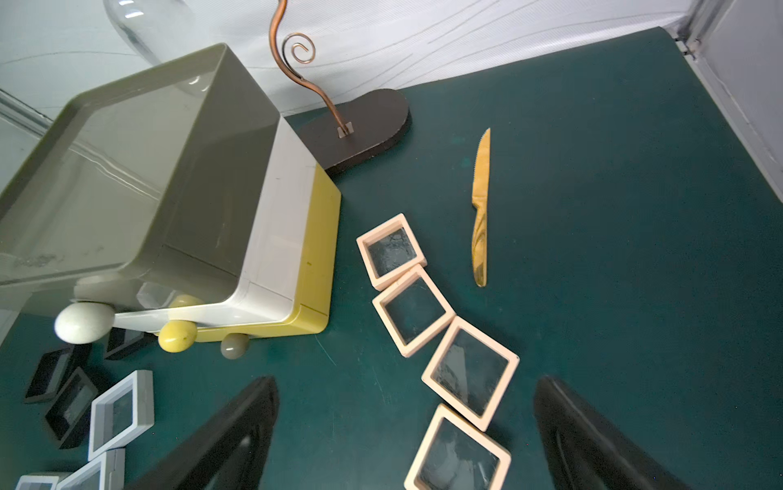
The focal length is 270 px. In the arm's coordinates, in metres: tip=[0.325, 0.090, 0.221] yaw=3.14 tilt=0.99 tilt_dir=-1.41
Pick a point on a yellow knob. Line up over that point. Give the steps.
Yellow knob: at (178, 332)
Spot straight below the gripper: (454, 402)
Gap right in the picture ≈ -0.241 m
Gap up in the picture ≈ 0.051 m
Picture right, in the arm's axes = (cos(yaw), sin(yaw)) = (cos(3.14), sin(3.14)) = (-1.000, 0.002)
Picture up, in the arm's axes = (-sin(yaw), cos(yaw)) = (-0.002, -1.000)
Move = gap right × picture right + gap up × picture up = -0.241 × (-1.000, 0.002) + 0.051 × (-0.002, -1.000) = (0.241, -0.051) m
New position = tip + move = (0.325, 0.090) + (0.241, -0.051) = (0.566, 0.039) m
Distance to move = √(0.241² + (-0.051)²) = 0.246 m
Lined up before the move (within 0.02 m)? 0.246 ≥ 0.02, so no
